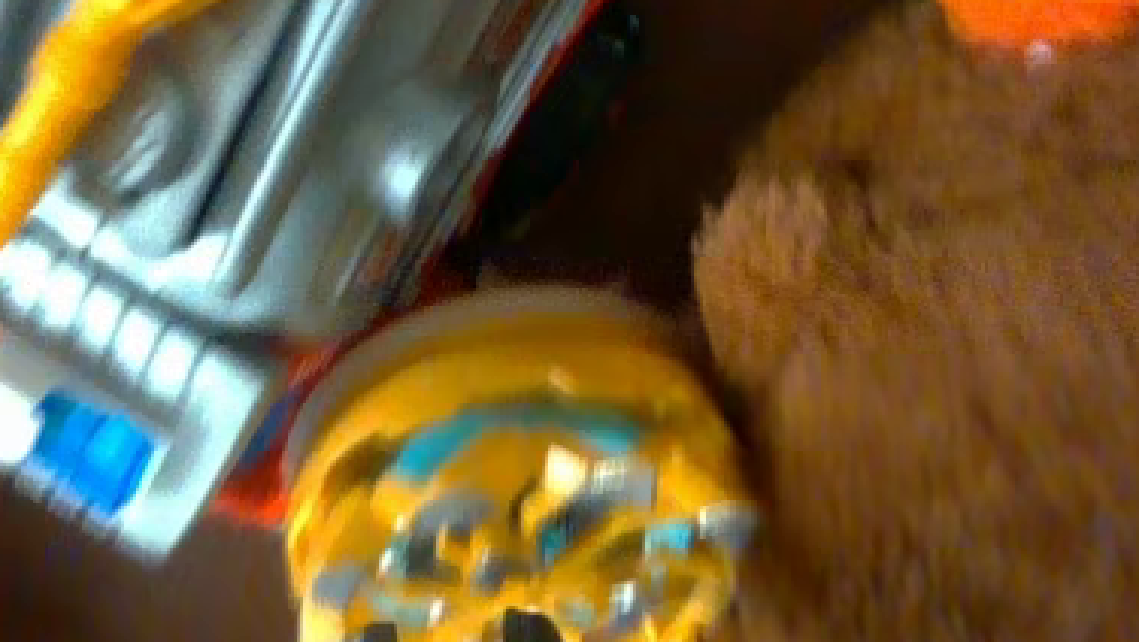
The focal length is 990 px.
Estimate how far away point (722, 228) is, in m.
0.096
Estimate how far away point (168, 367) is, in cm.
9.1
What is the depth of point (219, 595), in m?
0.185
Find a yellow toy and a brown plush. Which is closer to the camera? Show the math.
Yellow toy: at (510, 473), depth ~ 9.4 cm
Brown plush: at (1049, 255), depth ~ 7.2 cm
Comparison: 7.2 < 9.4
Answer: brown plush
